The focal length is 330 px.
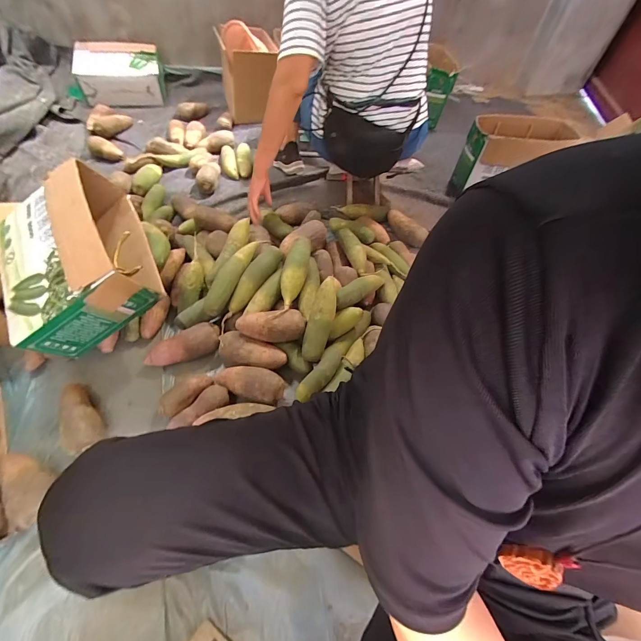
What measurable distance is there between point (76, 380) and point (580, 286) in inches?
38.89

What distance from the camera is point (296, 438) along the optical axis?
1.241 ft

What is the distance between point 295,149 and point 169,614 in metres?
1.415

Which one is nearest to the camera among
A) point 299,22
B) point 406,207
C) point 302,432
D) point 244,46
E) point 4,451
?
point 302,432

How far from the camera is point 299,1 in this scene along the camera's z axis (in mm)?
759

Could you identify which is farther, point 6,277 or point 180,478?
point 6,277

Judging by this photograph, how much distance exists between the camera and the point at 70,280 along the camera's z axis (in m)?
0.650

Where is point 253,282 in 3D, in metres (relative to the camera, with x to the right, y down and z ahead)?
(-0.178, -0.099, 0.875)

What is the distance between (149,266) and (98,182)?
0.239 m

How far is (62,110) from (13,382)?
142.7 cm

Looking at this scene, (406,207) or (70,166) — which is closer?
(70,166)

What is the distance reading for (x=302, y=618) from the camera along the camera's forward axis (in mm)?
578

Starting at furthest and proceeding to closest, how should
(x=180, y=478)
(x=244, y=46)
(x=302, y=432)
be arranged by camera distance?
(x=244, y=46) > (x=302, y=432) > (x=180, y=478)

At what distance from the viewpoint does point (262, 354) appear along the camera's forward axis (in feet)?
2.628

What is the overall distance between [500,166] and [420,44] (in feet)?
1.943

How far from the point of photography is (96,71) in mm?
1592

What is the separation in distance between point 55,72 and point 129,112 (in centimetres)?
53.8

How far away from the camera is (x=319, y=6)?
0.773 meters

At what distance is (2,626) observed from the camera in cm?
55.1

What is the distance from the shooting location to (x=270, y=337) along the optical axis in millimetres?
803

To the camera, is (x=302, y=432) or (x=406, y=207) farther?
(x=406, y=207)

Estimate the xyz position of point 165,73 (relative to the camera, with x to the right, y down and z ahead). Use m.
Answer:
(-0.818, -1.303, 1.752)

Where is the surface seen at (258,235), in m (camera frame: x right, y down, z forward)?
(-0.185, -0.254, 0.996)
